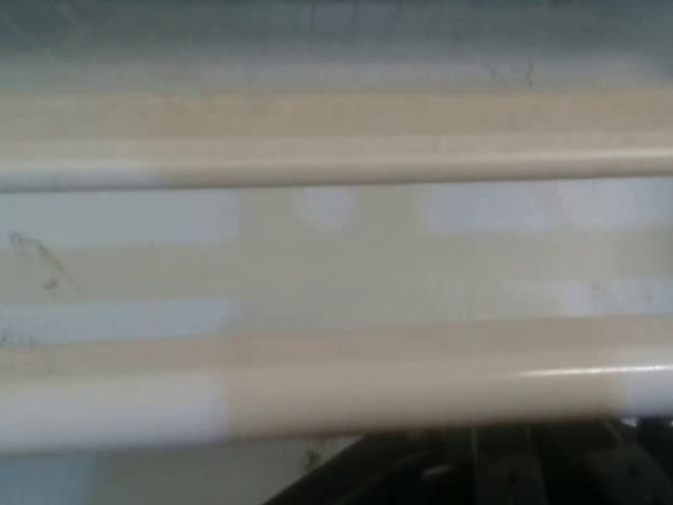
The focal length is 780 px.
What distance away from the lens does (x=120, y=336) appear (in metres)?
0.286

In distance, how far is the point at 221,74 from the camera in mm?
341

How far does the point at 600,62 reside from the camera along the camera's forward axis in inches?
13.89

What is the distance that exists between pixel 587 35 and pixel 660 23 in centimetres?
3.8

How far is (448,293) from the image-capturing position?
312 mm

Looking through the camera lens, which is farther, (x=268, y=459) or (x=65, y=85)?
(x=65, y=85)

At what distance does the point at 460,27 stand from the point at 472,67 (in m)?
0.023

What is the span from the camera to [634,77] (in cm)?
34.9

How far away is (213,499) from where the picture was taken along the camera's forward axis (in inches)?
10.27

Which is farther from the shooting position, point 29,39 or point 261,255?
point 29,39

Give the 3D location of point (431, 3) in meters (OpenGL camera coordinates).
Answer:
(0.044, 0.116, -0.365)

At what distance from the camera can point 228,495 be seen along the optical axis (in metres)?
0.262

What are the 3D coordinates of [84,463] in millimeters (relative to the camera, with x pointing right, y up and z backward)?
(-84, -71, -266)

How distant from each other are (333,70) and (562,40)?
0.353 feet

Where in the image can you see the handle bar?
(365, 389)

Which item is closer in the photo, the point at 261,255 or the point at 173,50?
the point at 261,255

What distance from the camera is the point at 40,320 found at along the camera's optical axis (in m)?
0.288

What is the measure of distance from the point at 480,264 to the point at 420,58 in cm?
10.0
